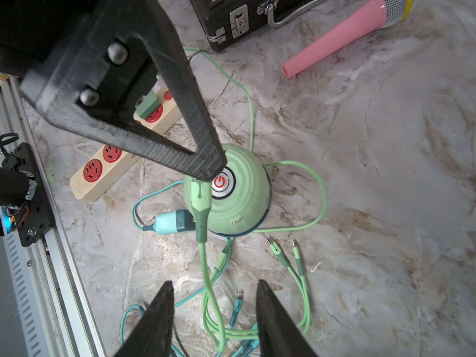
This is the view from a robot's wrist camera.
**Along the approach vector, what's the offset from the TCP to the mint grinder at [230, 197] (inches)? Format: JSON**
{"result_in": 3.2}

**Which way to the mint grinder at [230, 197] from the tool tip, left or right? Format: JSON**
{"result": "right"}

